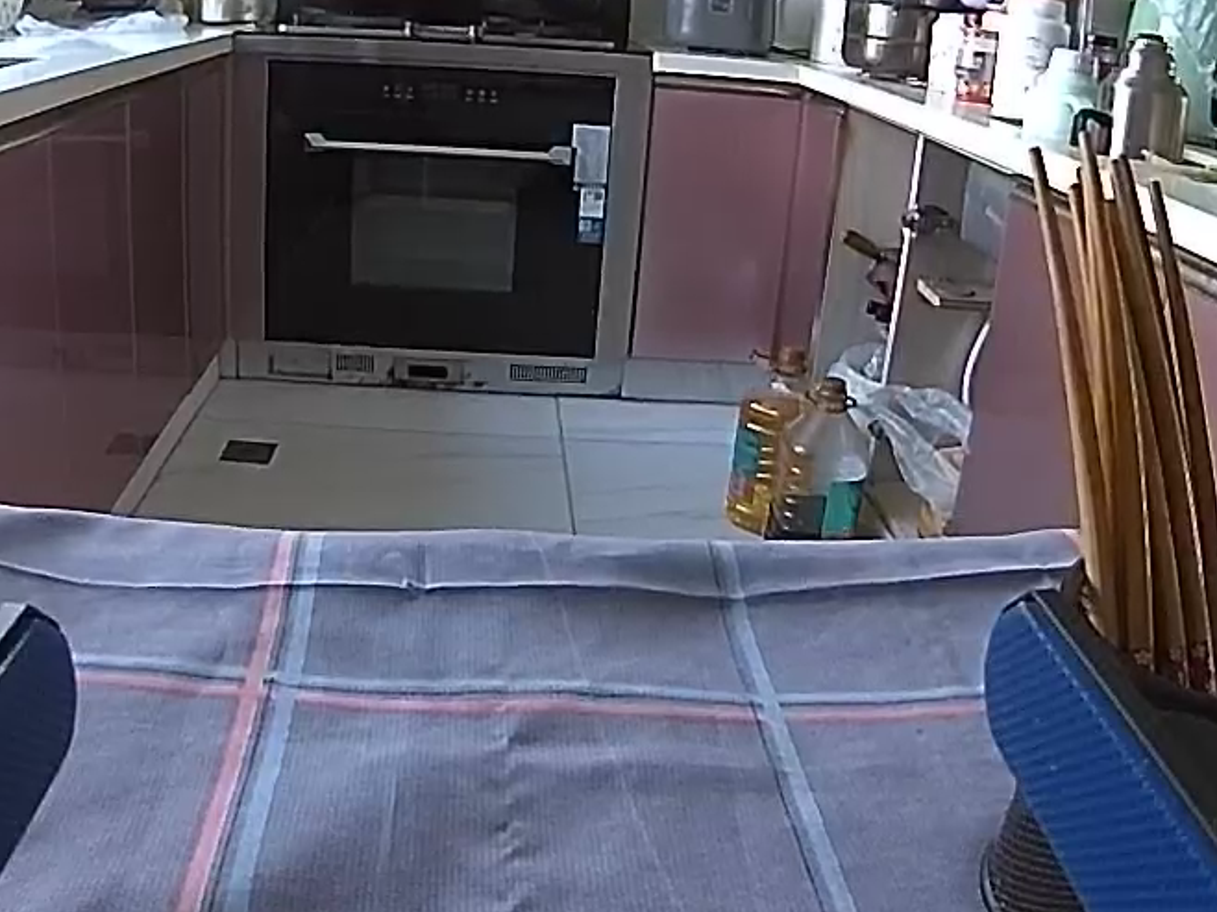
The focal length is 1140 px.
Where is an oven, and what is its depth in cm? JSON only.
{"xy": [430, 213], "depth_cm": 250.5}
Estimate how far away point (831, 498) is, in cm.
186.5
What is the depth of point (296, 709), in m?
0.344
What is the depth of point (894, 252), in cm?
193.8
